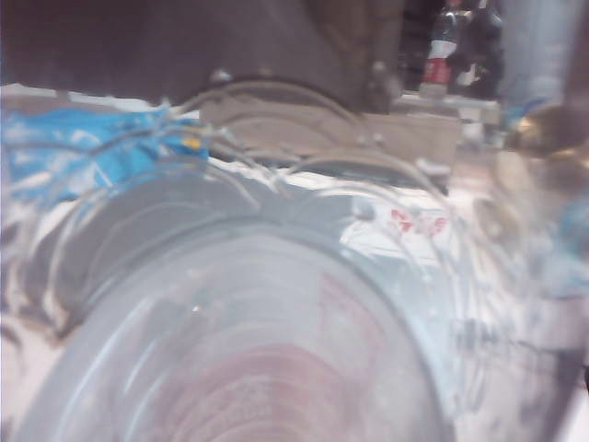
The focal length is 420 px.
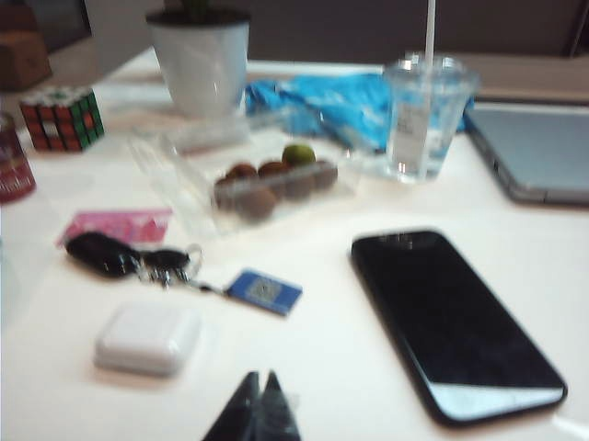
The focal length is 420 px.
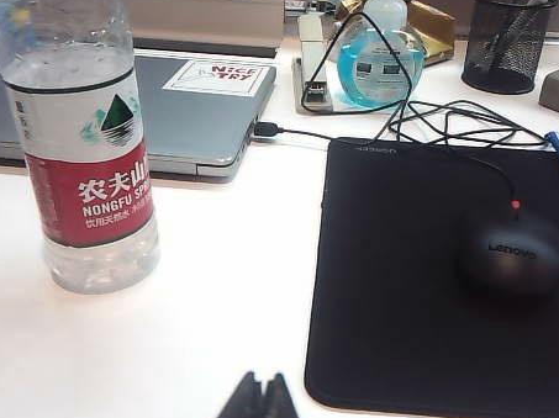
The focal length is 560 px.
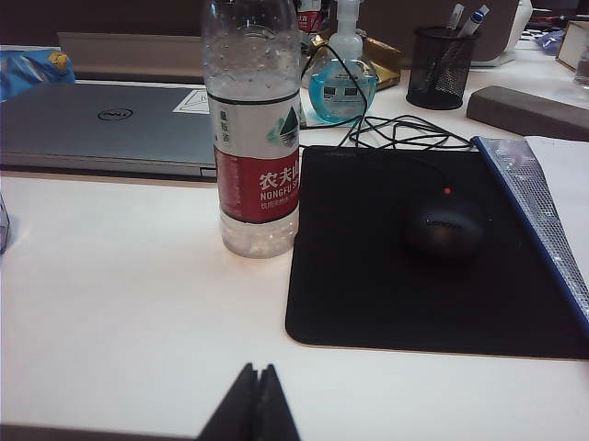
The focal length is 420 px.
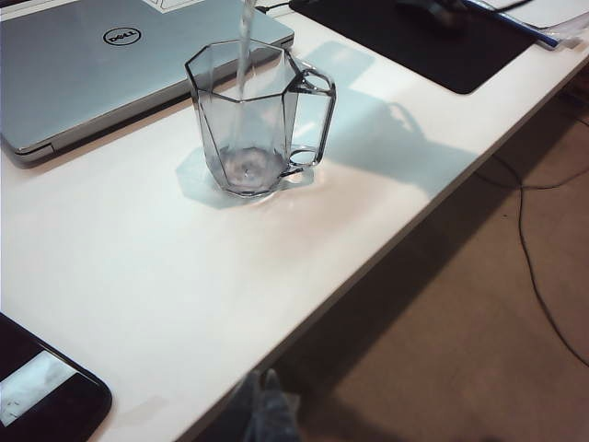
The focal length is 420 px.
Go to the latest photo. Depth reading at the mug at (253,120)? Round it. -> 29 centimeters.
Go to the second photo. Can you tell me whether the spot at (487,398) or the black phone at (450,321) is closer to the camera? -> The spot at (487,398).
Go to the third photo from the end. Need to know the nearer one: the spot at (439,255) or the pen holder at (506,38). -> The spot at (439,255).
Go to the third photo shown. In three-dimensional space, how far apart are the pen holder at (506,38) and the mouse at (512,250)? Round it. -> 36 centimeters.
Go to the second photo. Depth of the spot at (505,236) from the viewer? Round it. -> 37 centimeters.
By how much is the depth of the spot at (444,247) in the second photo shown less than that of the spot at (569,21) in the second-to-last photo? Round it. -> 52 centimeters.
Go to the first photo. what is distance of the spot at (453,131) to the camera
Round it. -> 53 centimeters.
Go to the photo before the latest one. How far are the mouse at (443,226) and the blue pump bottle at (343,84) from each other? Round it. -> 28 centimeters.
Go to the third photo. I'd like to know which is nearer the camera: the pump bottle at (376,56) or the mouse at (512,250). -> The mouse.
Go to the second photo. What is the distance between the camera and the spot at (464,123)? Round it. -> 57 centimeters.
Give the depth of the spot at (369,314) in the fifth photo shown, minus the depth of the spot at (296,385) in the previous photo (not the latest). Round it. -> 92 centimeters.
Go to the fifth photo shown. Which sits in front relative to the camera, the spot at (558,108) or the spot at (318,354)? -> The spot at (318,354).
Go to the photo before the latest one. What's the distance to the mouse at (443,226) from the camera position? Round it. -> 32 centimeters.
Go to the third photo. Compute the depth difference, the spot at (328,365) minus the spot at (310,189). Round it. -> -15 centimeters.
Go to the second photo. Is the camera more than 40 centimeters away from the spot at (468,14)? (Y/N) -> Y.
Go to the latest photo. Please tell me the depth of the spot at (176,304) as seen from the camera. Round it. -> 29 centimeters.
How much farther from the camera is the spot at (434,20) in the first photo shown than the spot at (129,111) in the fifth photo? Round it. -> 10 centimeters.
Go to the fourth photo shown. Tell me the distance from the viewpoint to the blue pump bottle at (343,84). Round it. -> 53 centimeters.
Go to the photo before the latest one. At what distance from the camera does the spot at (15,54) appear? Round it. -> 62 centimeters.
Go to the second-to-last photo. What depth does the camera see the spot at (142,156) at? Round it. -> 43 centimeters.
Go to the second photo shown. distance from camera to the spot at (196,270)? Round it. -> 32 centimeters.
